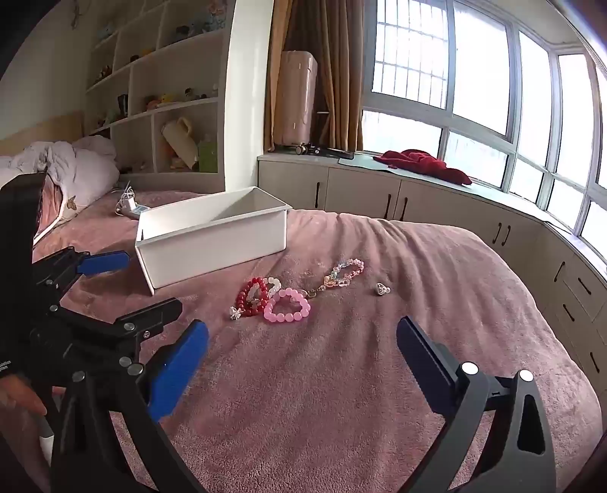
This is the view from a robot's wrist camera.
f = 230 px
Please compute the straight-line distance between the surface at column 489, row 250 and the surface at column 219, row 313.
[1] 0.63 meters
[2] 1.08 meters
[3] 1.86 meters
-> [1] 0.63 meters
what is distance of the surface at column 219, row 313 to the camera
[1] 0.32 meters
[2] 0.22 meters
-> [1] 0.32 meters
Looking from the camera, how much further away is the surface at column 384, row 182 than the surface at column 169, row 275?
[1] 0.32 meters
[2] 0.67 meters
[3] 0.15 meters
-> [2] 0.67 meters
Distance from camera: which is greater, the surface at column 258, row 386 or the surface at column 234, row 61?
[1] the surface at column 234, row 61
[2] the surface at column 258, row 386
-> [1] the surface at column 234, row 61
Estimate the distance from the camera to the surface at column 489, row 250.
[1] 0.46 meters
[2] 0.92 meters
[3] 0.65 meters
-> [1] 0.46 meters
